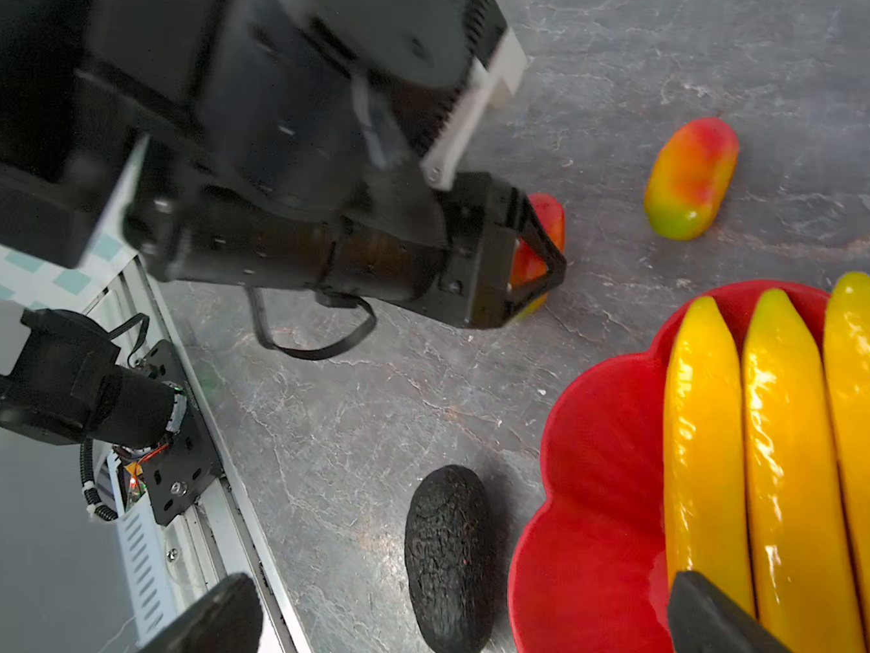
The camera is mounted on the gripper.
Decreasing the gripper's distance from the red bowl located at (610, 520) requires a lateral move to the right.
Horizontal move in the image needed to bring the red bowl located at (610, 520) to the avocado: left.
